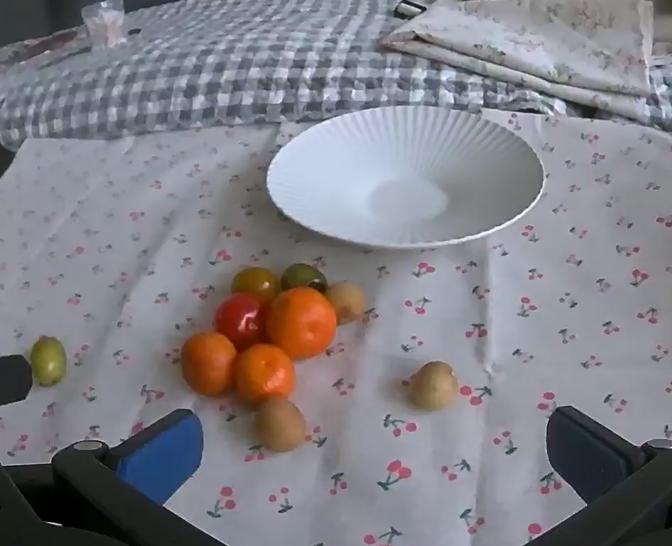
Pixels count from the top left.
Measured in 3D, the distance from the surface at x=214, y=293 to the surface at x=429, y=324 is 15.4 centimeters.
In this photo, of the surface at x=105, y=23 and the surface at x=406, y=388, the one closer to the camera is the surface at x=406, y=388.
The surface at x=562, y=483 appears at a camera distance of 22.9 centimeters.
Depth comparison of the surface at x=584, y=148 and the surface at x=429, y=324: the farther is the surface at x=584, y=148.
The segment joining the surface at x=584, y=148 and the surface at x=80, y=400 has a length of 46.4 centimeters.
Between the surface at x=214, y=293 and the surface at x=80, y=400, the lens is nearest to the surface at x=80, y=400.
